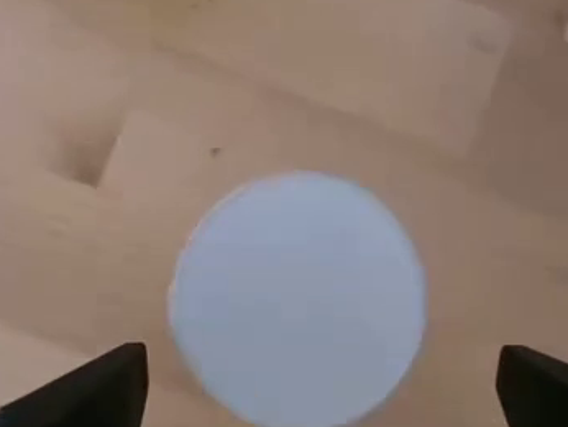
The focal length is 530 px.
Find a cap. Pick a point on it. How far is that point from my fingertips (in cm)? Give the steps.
Where the fingertips would meet: pixel (330, 364), depth ≈ 10.9 cm
Cap: pixel (297, 299), depth ≈ 9.0 cm
Ahead = object depth - fingertip depth = 9.0 - 10.9 = -1.9 cm
Right of the fingertips ≈ -0.7 cm
Down from the fingertips ≈ -1.4 cm
Straight-line distance = √(ahead² + right² + down²) = √((-1.9)² + (-0.7)² + (-1.4)²) = 2.5 cm
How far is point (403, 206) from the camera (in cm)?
15.7
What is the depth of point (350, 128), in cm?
15.6
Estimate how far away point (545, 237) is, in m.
0.159
